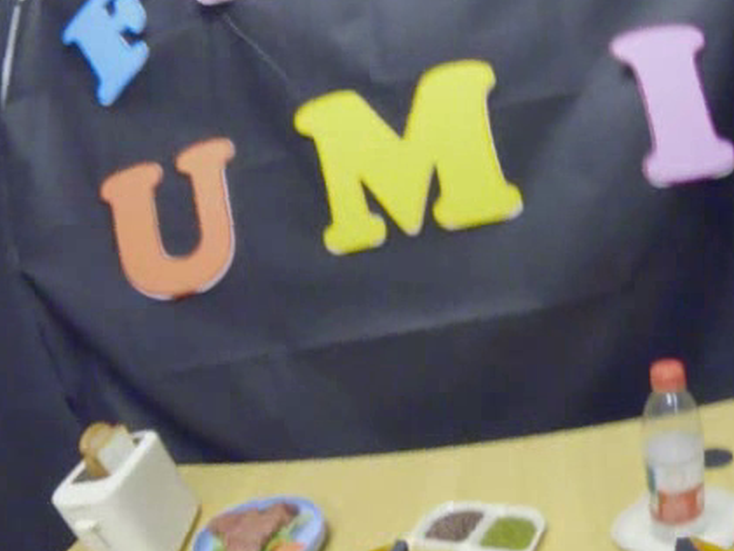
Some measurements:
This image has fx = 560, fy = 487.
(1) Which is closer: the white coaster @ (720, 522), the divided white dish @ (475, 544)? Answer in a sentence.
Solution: It looks like the white coaster is nearer.
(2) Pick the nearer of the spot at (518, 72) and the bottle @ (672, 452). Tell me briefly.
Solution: The bottle @ (672, 452), by the look of it.
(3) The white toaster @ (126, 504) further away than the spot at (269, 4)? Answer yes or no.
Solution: No.
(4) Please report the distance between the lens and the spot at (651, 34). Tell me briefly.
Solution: 80 centimetres from the camera.
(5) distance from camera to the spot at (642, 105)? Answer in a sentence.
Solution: It's 82 centimetres away.
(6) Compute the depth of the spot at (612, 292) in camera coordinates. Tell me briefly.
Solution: Depth: 87 centimetres.
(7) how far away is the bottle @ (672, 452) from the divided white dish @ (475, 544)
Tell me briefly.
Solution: Straight line: 26 centimetres.
